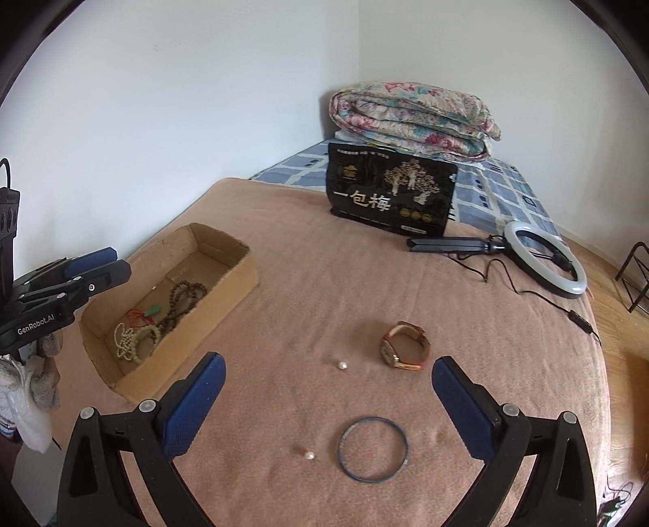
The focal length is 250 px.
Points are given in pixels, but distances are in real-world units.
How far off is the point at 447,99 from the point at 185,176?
959 mm

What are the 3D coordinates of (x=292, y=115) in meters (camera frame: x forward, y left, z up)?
(0.780, 0.129, 0.628)

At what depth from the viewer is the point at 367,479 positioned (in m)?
0.18

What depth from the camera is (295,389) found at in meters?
0.25

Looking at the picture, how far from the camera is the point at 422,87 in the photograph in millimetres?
726

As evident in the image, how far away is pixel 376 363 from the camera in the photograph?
10.68 inches

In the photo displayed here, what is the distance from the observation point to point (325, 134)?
1042 mm

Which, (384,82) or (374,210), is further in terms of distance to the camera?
(384,82)

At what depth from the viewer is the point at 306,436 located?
0.697 feet

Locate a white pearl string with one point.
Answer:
(124, 339)

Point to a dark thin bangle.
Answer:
[373, 449]

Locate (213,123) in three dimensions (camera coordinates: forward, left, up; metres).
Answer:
(0.508, 0.294, 0.418)

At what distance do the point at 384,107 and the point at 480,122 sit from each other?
403 mm

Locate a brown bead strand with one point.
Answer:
(183, 298)

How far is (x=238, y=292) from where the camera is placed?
32.0cm

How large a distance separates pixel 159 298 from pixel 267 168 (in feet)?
1.99

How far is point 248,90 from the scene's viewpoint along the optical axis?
0.55 m

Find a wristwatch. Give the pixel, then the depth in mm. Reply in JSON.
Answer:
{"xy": [404, 345], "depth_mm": 286}

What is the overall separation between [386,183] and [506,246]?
0.28 m

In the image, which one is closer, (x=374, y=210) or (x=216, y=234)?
(x=216, y=234)

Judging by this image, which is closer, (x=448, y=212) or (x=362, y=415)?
(x=362, y=415)
